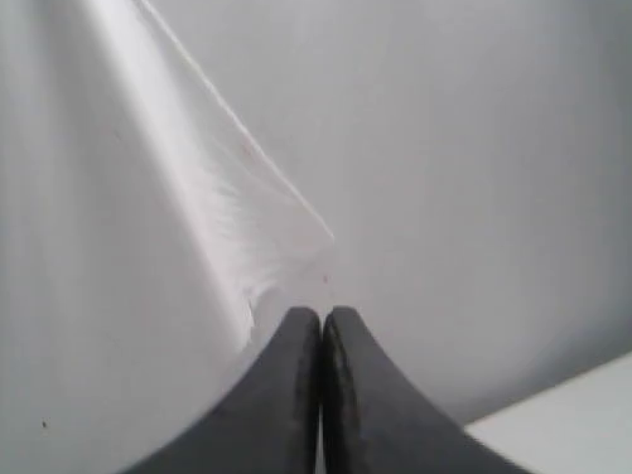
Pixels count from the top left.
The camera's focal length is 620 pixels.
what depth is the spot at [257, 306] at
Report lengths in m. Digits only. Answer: 0.788
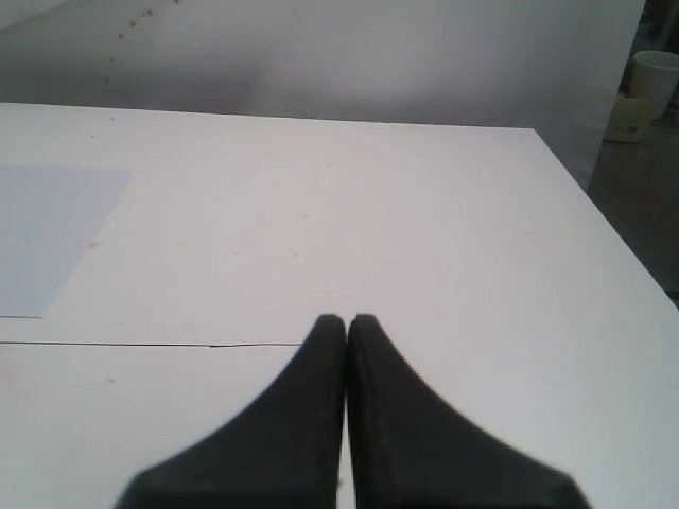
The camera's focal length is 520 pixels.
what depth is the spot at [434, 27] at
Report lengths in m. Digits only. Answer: 0.667
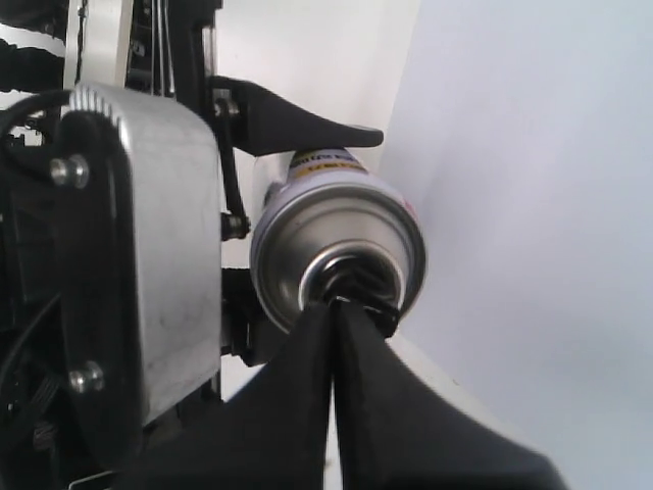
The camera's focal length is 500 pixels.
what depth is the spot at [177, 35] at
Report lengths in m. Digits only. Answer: 0.177
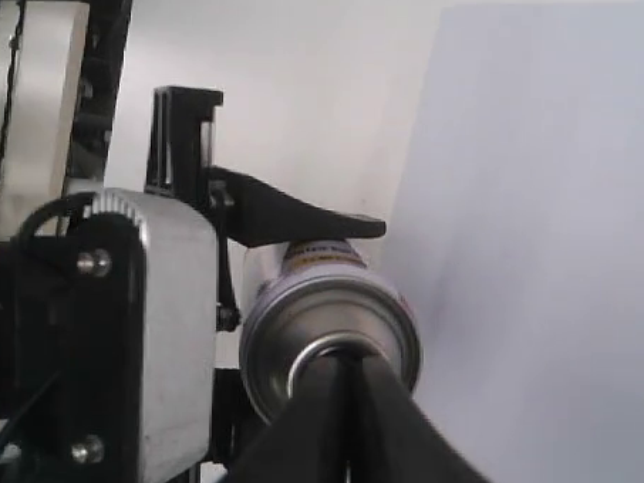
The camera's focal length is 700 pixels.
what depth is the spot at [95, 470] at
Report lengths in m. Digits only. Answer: 0.191
